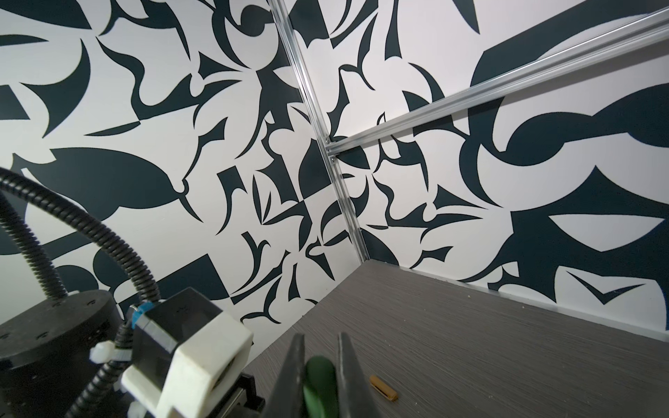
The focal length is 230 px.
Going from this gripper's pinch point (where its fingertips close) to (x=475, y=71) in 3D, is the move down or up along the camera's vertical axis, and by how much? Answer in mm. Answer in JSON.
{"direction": "up", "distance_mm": 285}

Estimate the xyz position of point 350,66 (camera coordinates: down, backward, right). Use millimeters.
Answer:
(-358, -618, 82)

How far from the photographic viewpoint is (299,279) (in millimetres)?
787

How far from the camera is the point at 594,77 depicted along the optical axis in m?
0.325

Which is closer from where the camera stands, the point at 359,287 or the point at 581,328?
the point at 581,328

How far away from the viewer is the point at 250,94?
0.690 m

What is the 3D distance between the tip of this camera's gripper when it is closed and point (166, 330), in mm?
68

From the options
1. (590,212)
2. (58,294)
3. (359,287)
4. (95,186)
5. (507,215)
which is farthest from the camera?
(359,287)

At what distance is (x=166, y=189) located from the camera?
1.913 feet

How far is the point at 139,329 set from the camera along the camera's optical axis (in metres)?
0.105

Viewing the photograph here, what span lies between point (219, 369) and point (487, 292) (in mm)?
621

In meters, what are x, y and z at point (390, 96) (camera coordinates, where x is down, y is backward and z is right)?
(-0.261, -0.568, 0.171)

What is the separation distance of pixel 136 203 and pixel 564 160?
85.0 centimetres

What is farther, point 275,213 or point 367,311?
point 275,213

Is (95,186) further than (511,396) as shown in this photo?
Yes

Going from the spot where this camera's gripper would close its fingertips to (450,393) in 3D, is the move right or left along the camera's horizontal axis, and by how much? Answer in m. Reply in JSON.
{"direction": "right", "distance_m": 0.219}

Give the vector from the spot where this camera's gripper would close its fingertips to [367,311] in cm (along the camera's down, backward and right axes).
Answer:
(20.1, -53.4, 12.9)

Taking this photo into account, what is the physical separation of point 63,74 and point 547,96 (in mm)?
900

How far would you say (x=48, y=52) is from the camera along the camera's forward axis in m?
0.473

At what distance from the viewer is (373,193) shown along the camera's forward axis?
0.753 metres

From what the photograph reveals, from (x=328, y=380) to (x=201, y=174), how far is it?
0.652 meters

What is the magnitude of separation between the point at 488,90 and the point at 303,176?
0.528m

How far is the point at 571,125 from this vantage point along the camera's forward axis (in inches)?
14.19

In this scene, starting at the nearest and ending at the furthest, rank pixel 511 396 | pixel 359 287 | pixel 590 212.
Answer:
1. pixel 511 396
2. pixel 590 212
3. pixel 359 287

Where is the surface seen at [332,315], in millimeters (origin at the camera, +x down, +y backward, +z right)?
(279, -671, 36)

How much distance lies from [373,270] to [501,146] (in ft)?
1.578

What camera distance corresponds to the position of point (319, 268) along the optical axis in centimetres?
82.8
